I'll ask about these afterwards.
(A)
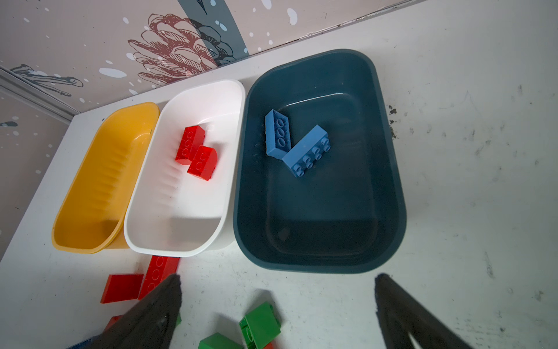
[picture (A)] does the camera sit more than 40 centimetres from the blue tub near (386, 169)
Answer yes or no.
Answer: no
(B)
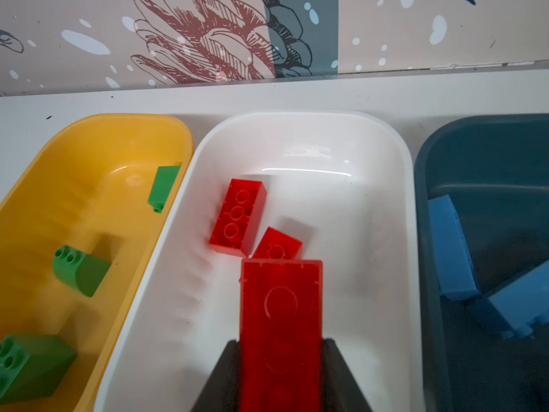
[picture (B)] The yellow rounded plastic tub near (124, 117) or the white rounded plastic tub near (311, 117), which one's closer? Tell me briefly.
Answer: The white rounded plastic tub, I think.
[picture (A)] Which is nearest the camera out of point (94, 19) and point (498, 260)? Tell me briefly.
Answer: Point (498, 260).
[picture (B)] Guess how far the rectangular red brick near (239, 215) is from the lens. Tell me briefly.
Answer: 22.8 centimetres from the camera.
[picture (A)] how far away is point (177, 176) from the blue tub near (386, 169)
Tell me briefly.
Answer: 32.2 centimetres or so.
